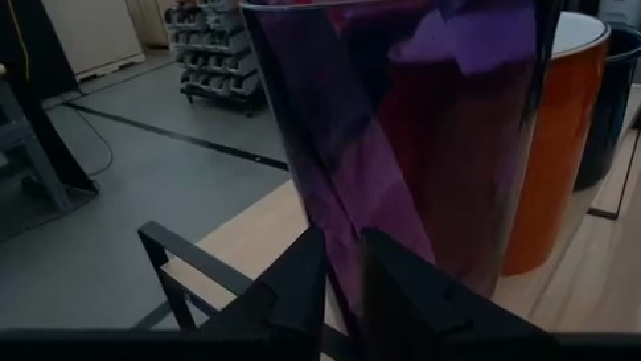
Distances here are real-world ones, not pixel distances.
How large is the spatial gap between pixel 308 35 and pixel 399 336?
0.067m

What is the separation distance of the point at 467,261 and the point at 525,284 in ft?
0.345

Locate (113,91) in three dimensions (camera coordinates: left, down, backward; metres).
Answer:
(1.975, -0.843, -4.000)

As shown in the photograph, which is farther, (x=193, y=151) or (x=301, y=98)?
(x=193, y=151)

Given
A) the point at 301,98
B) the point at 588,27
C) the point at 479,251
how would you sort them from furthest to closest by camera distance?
the point at 588,27
the point at 479,251
the point at 301,98

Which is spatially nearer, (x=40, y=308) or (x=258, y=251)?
(x=258, y=251)

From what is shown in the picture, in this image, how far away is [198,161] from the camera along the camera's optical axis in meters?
2.493

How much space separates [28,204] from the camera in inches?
92.84

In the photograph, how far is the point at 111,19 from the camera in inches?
177.97

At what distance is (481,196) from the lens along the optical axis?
0.125 m

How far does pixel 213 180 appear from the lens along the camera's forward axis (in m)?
2.284

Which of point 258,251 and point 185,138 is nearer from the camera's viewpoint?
point 258,251

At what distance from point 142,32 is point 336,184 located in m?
5.653

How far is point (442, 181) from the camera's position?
0.118 meters

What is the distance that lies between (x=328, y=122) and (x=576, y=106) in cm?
12.7

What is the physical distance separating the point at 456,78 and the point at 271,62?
0.046m

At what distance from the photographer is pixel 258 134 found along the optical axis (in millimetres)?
2706

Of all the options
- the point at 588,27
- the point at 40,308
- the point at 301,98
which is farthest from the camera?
the point at 40,308

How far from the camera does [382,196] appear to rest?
0.119m

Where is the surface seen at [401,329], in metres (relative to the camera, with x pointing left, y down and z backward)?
(-0.014, 0.026, -0.075)

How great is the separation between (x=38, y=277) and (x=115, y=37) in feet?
11.822

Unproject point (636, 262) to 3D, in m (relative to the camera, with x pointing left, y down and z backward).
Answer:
(-0.303, 0.078, -0.413)

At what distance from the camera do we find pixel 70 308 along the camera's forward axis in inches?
62.32
